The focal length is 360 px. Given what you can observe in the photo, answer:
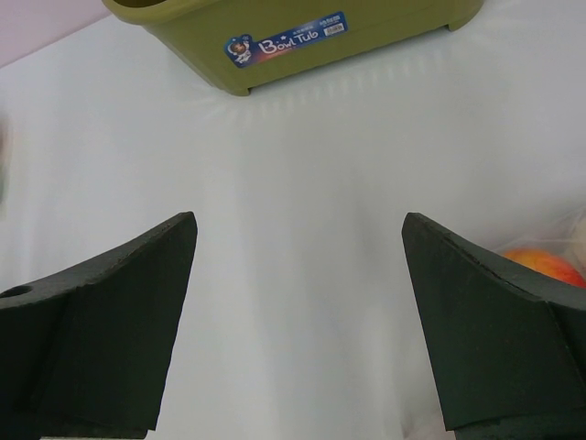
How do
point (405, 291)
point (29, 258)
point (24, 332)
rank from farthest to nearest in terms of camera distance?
point (29, 258), point (405, 291), point (24, 332)

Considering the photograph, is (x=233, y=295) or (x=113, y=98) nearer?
(x=233, y=295)

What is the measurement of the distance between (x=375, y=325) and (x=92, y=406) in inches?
11.18

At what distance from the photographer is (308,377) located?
330mm

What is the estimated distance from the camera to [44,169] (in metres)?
0.56

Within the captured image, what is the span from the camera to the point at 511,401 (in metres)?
0.08

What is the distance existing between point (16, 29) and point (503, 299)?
67.8cm

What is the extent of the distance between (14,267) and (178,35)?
0.42 meters

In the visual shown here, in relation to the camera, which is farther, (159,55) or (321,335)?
(159,55)

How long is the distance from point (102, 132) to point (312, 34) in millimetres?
373

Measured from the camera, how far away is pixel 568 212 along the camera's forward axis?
12.16 inches

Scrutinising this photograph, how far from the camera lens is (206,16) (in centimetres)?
31.4

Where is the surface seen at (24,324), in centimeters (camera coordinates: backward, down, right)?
(-6.1, 2.2, -4.8)

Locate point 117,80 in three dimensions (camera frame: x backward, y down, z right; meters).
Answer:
(-0.574, -0.190, -0.285)

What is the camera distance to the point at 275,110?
1.487 ft

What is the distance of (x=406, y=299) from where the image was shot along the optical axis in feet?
1.07

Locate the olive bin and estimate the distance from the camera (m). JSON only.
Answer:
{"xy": [302, 37], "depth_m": 0.345}

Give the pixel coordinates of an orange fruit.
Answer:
(548, 266)

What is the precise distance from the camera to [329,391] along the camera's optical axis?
1.047ft
